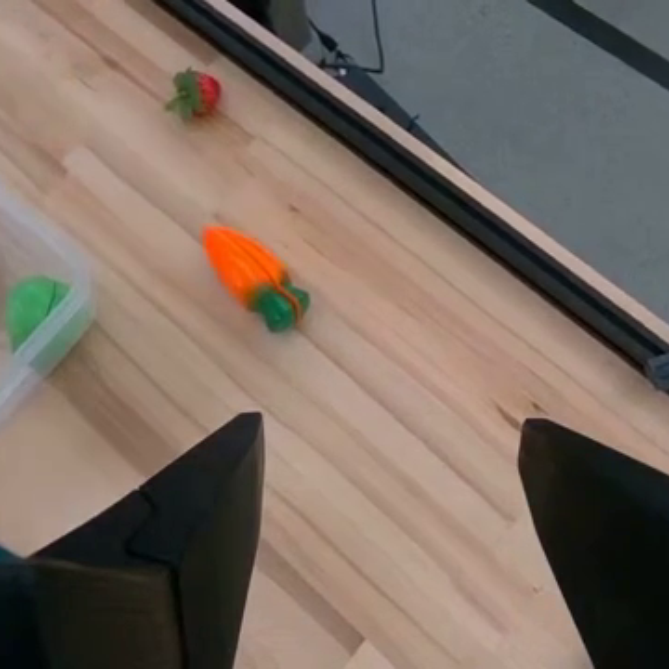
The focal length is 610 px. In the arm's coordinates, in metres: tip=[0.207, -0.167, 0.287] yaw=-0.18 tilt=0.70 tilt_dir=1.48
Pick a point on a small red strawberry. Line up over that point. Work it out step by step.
Small red strawberry: at (197, 90)
Going straight down, the gripper lands at: (378, 522)
Error right in the picture ≈ -0.129 m
Error up in the picture ≈ 0.310 m
Picture right, in the arm's axes = (cos(yaw), sin(yaw)) = (cos(-0.18), sin(-0.18)) = (0.984, -0.179)
Picture up, in the arm's axes = (-sin(yaw), cos(yaw)) = (0.179, 0.984)
Move = error right × picture right + error up × picture up = -0.129 × (0.984, -0.179) + 0.310 × (0.179, 0.984) = (-0.071, 0.328) m
Goal = tip + move = (0.207, -0.167) + (-0.071, 0.328) = (0.136, 0.161) m
Distance to move = √((-0.071)² + 0.328²) = 0.336 m
Already lined up (within 0.02 m)? 0.336 ≥ 0.02, so no
